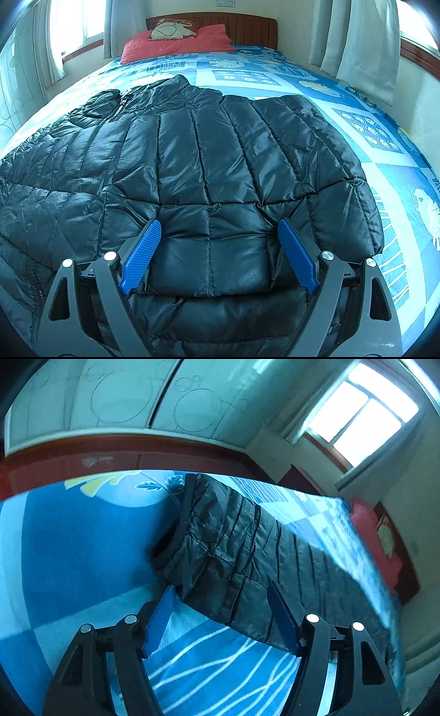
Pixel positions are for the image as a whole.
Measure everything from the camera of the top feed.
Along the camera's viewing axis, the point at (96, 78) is 56.8 centimetres out.
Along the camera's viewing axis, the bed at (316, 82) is 44.0 centimetres out.
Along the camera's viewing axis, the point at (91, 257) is 7.5 centimetres out.
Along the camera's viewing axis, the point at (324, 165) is 11.3 centimetres out.
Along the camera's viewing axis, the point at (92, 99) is 22.1 centimetres out.
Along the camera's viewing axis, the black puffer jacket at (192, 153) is 12.9 centimetres out.
